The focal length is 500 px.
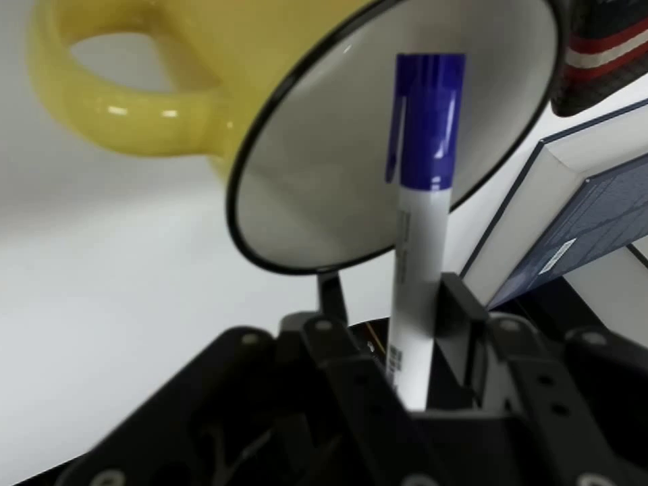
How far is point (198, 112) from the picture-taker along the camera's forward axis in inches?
4.06

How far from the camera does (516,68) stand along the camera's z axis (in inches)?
5.35

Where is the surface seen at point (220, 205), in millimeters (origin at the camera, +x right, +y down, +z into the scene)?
(-53, -19, 248)

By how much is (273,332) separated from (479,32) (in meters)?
0.315

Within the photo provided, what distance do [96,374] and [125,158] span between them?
0.629 ft

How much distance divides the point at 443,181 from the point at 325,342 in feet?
0.192

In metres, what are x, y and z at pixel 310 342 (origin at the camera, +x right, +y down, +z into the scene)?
(-0.003, 0.024, 0.119)

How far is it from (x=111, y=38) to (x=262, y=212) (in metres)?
0.078

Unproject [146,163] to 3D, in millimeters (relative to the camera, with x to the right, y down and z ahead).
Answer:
(-74, -33, 202)

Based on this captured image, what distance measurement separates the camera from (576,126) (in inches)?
14.67

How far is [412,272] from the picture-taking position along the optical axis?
0.513ft

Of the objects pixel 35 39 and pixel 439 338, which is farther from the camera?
pixel 439 338

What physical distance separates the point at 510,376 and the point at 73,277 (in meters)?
0.209

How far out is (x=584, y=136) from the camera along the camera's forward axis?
0.371 meters

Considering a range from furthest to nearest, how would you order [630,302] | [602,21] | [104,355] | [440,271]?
[630,302] → [104,355] → [602,21] → [440,271]

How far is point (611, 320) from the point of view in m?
1.071

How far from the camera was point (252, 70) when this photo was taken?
0.099 meters

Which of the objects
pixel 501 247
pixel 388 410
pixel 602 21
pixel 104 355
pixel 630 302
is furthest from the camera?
pixel 630 302

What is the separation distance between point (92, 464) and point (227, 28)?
0.294 feet

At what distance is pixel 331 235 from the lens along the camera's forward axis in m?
0.159

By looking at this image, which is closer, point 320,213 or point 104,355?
point 320,213

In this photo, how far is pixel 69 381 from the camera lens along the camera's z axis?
313 mm

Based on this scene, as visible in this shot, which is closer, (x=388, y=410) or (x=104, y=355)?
(x=388, y=410)
